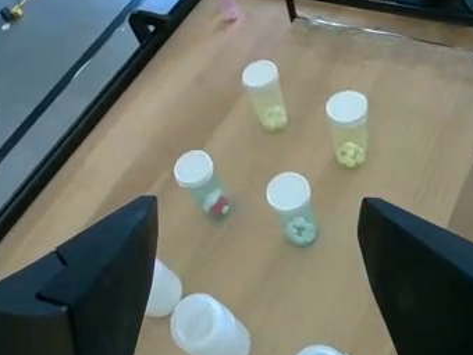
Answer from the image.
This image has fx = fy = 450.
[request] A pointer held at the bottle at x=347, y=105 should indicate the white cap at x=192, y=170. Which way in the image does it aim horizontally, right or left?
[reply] left
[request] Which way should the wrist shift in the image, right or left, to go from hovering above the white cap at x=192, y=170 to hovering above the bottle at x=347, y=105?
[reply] right
